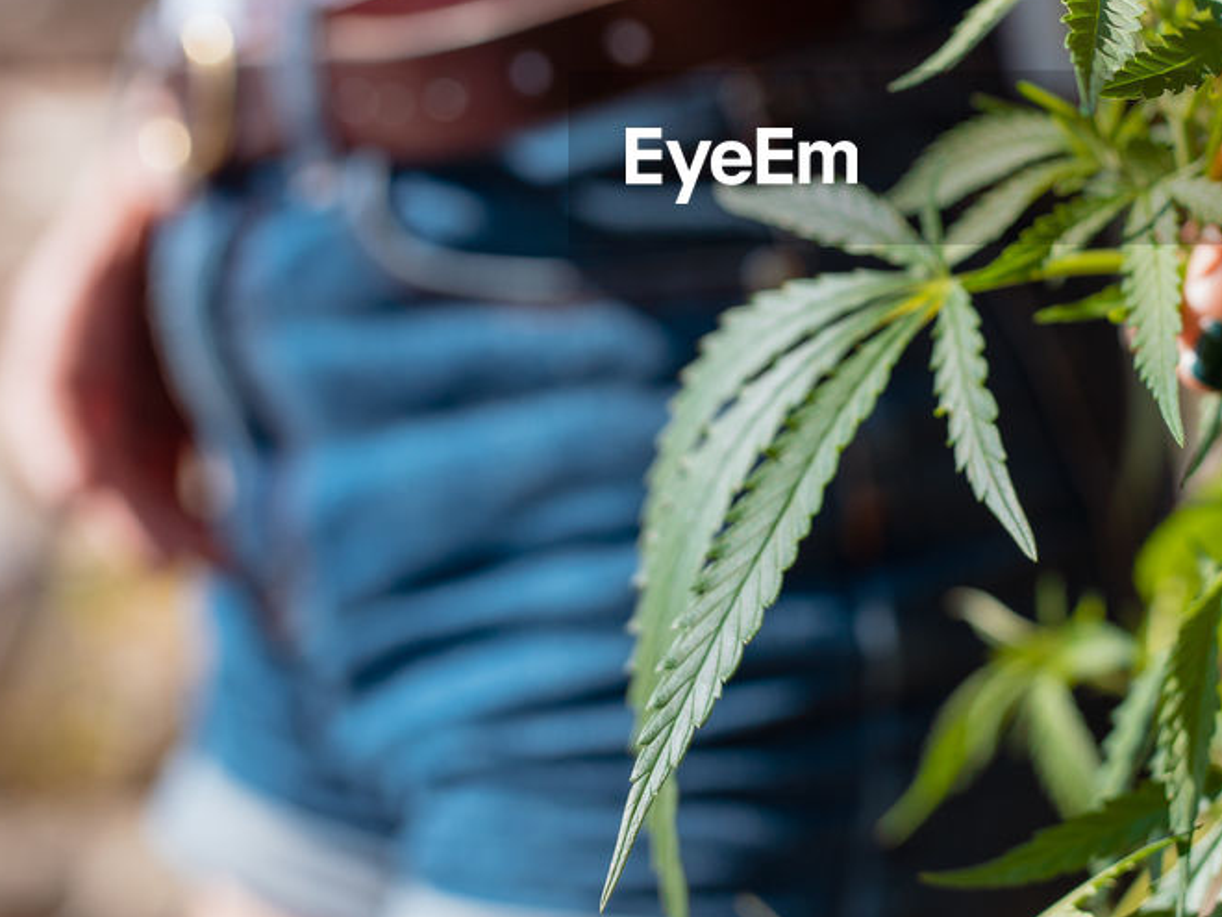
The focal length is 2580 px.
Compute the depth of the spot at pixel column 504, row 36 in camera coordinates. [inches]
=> 31.9
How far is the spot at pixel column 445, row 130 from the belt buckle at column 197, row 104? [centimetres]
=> 12.4
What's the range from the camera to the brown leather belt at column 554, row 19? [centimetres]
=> 80.9
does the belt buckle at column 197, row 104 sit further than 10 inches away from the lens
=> yes
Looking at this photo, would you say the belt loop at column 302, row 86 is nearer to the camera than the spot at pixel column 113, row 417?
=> yes
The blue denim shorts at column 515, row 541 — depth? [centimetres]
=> 81.5
